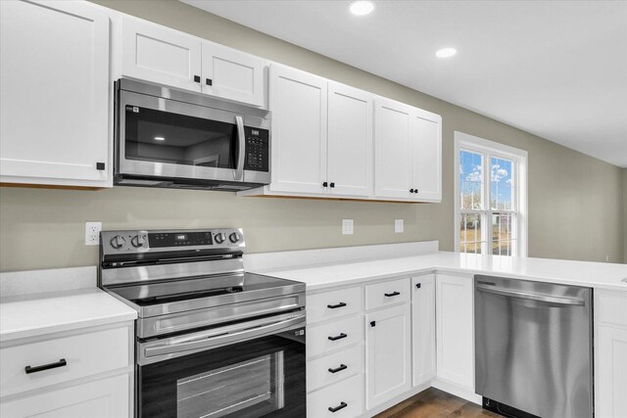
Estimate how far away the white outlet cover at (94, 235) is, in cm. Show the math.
Edge pixels: (93, 221), (93, 245)
Actual span ≈ 12.0 cm
Span in pixels = 245 - 221 = 24 px
Focal length ≈ 400 px
Distance from the camera = focal length * actual span / span in pixels = 400 * 12.0 / 24 = 200.0 cm
